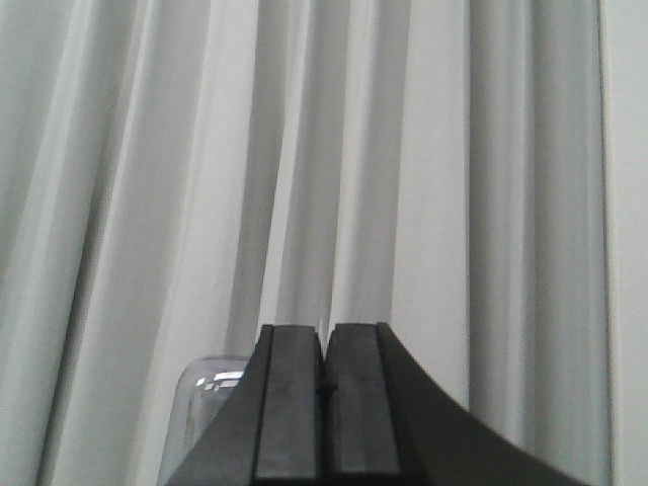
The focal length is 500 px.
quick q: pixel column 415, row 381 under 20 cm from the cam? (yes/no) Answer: yes
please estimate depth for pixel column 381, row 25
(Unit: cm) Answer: 89.9 cm
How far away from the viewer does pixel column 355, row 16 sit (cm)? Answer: 97.4 cm
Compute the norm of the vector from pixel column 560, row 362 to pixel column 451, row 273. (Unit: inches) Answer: 9.6 in
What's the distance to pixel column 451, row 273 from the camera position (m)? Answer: 0.848 m
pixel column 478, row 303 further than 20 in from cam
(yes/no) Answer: yes
